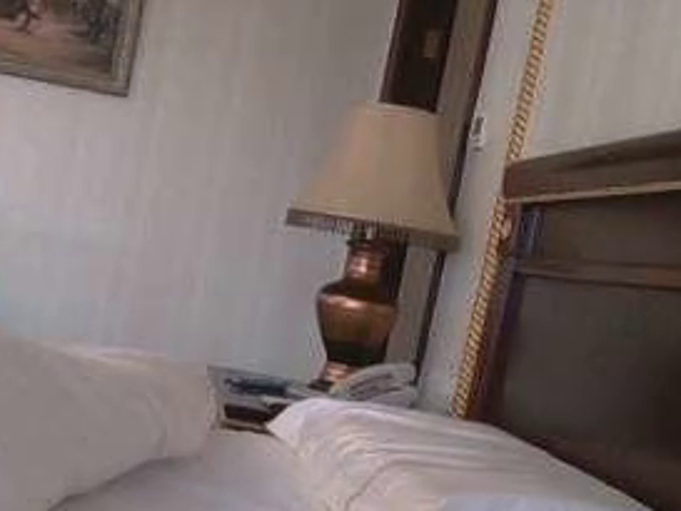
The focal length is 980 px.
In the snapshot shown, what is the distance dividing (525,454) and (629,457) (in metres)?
0.151

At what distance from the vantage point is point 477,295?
2.240 meters

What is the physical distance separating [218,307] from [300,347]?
351 mm

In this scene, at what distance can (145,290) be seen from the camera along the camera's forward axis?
3.620m

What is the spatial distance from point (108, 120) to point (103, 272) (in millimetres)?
560

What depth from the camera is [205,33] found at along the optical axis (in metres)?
3.652

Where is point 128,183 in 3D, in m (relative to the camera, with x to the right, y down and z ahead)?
(-0.788, -0.267, 3.603)

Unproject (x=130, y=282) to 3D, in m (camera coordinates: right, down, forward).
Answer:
(-0.785, 0.103, 3.609)

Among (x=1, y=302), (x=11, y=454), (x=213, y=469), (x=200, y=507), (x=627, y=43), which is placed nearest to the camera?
(x=11, y=454)

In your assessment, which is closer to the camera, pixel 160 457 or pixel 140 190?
pixel 160 457

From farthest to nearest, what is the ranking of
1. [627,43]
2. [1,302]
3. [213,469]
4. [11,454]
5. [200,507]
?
[1,302]
[627,43]
[213,469]
[200,507]
[11,454]

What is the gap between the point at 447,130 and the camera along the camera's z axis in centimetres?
275.4

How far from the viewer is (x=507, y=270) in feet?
6.524

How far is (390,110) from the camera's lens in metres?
2.421

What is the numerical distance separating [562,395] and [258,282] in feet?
7.011

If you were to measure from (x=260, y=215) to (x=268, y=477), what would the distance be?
7.540ft

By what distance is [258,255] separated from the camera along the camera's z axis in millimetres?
3700

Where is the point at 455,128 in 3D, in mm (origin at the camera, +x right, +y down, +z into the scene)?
(299, -335, 2703)

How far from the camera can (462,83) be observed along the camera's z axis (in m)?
2.729

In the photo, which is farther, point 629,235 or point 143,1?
point 143,1

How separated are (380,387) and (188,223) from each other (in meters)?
1.702

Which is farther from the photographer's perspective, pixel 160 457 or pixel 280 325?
pixel 280 325

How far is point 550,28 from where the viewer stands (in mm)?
2216
